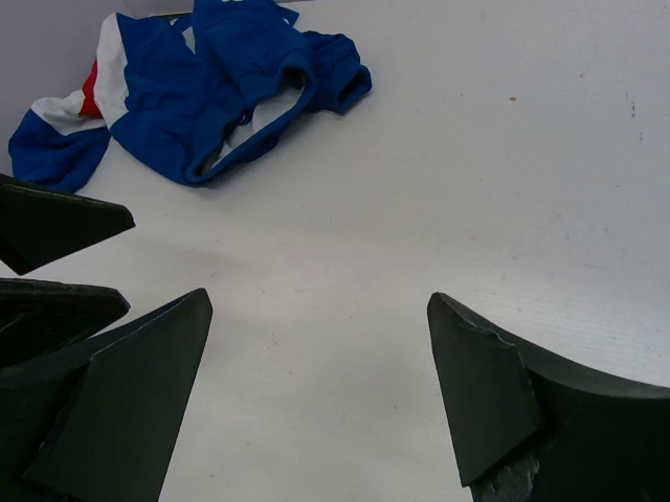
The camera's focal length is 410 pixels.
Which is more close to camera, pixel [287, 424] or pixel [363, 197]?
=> pixel [287, 424]
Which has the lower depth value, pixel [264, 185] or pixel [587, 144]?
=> pixel [587, 144]
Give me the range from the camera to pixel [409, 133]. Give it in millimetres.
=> 459 mm
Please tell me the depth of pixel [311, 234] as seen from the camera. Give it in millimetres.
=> 427 mm
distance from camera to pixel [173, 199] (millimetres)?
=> 517 mm
